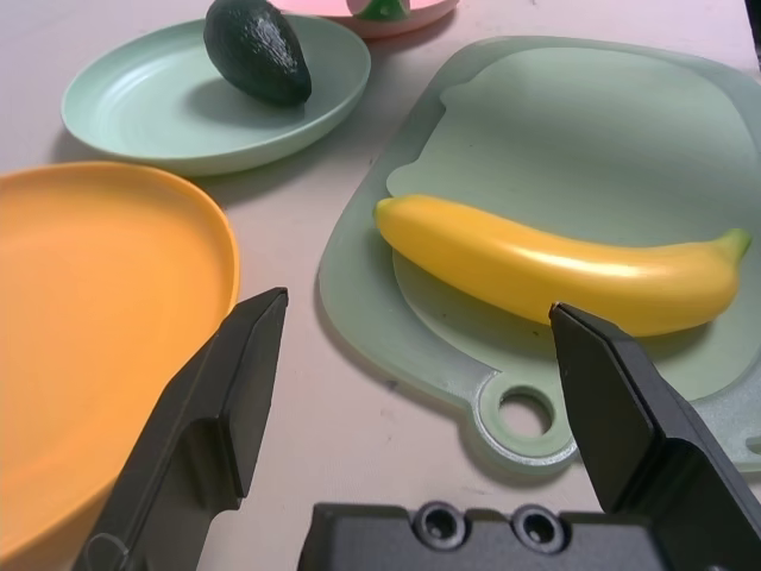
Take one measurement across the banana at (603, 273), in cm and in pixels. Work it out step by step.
True size ≈ 13.1 cm
Edges: (396, 251), (737, 288)
Size in pixels = √((737 - 396)² + (288 - 251)²) = 343 px
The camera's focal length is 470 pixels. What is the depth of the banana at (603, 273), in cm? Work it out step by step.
Distance = focal length · true size / size in pixels = 470 · 13.1 / 343 = 18.0 cm
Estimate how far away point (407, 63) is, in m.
0.359
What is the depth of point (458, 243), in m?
0.185
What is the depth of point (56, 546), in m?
0.146
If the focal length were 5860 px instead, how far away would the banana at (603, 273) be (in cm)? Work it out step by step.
Distance = focal length · true size / size in pixels = 5860 · 13.1 / 343 = 223.8 cm
